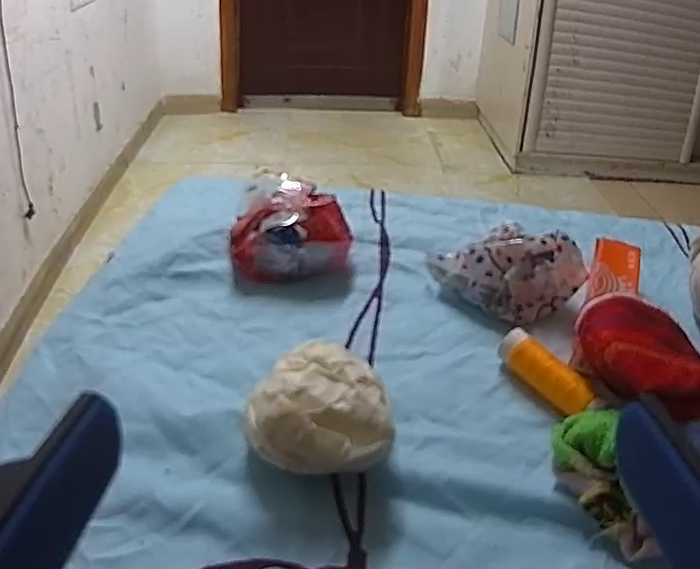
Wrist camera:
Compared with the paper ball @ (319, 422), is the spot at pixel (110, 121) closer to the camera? no
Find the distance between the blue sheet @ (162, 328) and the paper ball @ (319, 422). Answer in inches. 4.6
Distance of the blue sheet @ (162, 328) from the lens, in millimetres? 275
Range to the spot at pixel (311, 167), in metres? 2.198
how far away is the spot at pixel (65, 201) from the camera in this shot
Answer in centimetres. 161.1
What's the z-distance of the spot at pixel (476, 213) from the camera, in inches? 14.9
